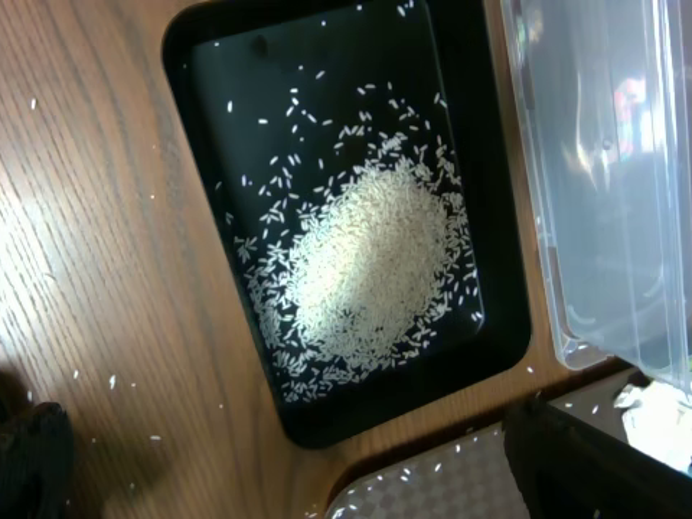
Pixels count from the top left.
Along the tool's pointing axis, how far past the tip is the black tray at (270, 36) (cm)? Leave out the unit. 24.1
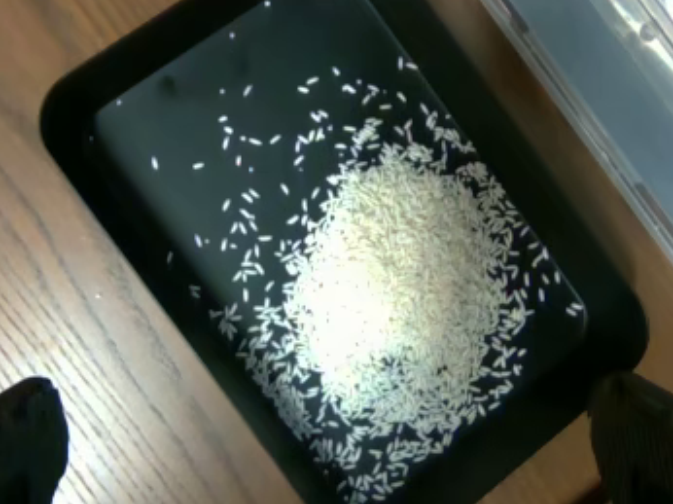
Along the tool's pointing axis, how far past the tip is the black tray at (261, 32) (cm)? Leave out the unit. 26.3
